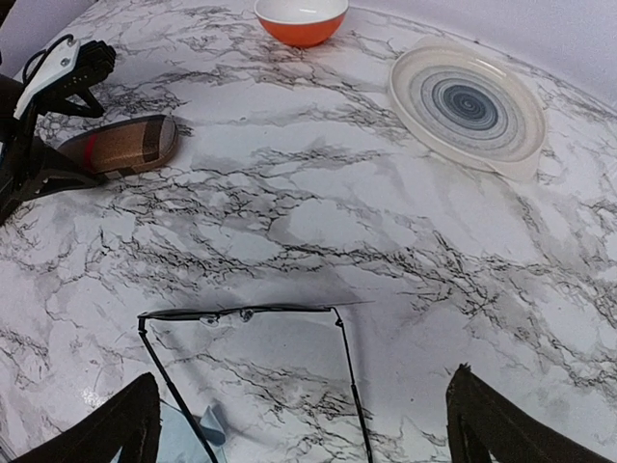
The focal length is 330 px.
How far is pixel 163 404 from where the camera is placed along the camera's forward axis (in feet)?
0.702

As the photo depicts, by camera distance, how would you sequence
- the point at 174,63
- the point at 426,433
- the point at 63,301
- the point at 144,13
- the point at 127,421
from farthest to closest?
the point at 144,13
the point at 174,63
the point at 63,301
the point at 426,433
the point at 127,421

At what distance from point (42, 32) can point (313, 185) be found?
2.530 ft

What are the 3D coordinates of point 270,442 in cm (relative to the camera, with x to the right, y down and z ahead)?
(-2.1, 15.0, 20.1)

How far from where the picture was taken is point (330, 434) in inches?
7.96

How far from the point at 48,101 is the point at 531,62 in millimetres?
612

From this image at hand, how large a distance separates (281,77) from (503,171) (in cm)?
25.9

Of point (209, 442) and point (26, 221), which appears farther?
point (26, 221)

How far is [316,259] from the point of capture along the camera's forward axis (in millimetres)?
261

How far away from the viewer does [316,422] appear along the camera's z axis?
20.7 centimetres

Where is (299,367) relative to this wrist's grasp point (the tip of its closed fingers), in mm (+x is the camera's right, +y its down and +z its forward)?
(-2, 48, 131)

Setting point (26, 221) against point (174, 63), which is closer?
point (26, 221)

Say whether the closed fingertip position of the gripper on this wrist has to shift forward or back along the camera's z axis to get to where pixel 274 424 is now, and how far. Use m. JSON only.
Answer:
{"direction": "forward", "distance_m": 0.114}

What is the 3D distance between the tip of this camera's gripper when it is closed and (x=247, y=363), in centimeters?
14.8

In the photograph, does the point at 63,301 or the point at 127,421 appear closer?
the point at 127,421

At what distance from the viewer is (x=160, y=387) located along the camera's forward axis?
221 mm

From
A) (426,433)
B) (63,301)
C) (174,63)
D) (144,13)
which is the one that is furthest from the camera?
(144,13)

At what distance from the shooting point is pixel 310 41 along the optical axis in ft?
1.186

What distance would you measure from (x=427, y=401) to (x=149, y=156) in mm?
312

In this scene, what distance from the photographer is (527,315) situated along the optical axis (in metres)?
0.227

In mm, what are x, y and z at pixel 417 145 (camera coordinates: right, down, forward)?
(115, -82, 306)

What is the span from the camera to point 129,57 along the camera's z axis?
414mm

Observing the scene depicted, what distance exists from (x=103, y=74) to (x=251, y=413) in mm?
276

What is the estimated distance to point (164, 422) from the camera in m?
0.208

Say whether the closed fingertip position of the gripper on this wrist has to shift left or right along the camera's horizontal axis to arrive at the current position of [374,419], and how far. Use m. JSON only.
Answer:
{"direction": "right", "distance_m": 0.051}

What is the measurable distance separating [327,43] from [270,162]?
208 millimetres

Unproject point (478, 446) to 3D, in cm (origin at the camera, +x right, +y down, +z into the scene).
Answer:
(5.4, 6.5, 7.5)
